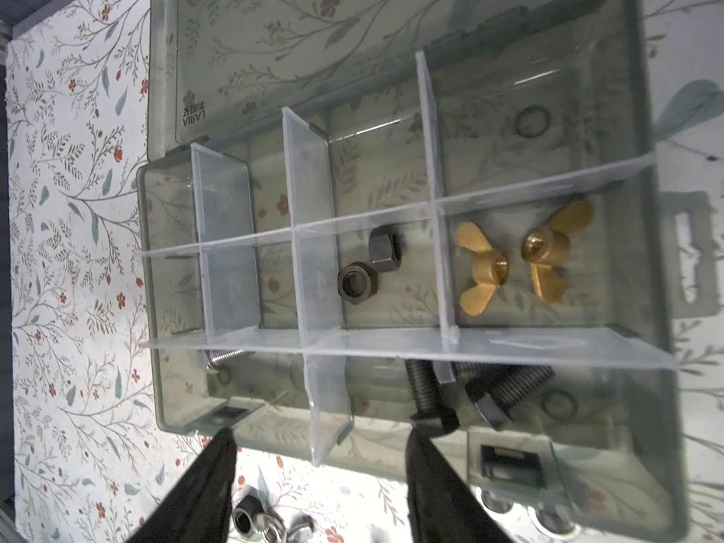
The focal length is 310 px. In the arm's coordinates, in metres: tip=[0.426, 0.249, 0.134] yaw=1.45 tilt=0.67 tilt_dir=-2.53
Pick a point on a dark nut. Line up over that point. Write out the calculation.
Dark nut: pixel (356, 280)
Spot straight below the gripper: (404, 353)
Offset right in the picture ≈ -0.030 m
Offset up in the picture ≈ 0.044 m
Picture right, in the arm's axes = (cos(yaw), sin(yaw)) = (cos(1.45), sin(1.45)) = (0.121, 0.993)
Picture up, in the arm's axes = (-sin(yaw), cos(yaw)) = (-0.993, 0.121)
Move = offset right · picture right + offset up · picture up = -0.030 · (0.121, 0.993) + 0.044 · (-0.993, 0.121) = (-0.047, -0.024) m
Goal = tip + move = (0.426, 0.249) + (-0.047, -0.024) = (0.379, 0.225) m
Distance to move = √((-0.047)² + (-0.024)²) = 0.053 m
Already lined up (within 0.02 m)? 0.053 ≥ 0.02, so no
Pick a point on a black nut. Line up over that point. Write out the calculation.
Black nut: pixel (384, 247)
Spot straight below the gripper: (404, 353)
Offset right in the picture ≈ -0.006 m
Offset up in the picture ≈ 0.063 m
Picture right, in the arm's axes = (cos(yaw), sin(yaw)) = (cos(1.45), sin(1.45)) = (0.121, 0.993)
Picture up, in the arm's axes = (-sin(yaw), cos(yaw)) = (-0.993, 0.121)
Move = offset right · picture right + offset up · picture up = -0.006 · (0.121, 0.993) + 0.063 · (-0.993, 0.121) = (-0.063, 0.002) m
Goal = tip + move = (0.426, 0.249) + (-0.063, 0.002) = (0.363, 0.251) m
Distance to move = √((-0.063)² + 0.002²) = 0.063 m
Already lined up (within 0.02 m)? 0.063 ≥ 0.02, so no
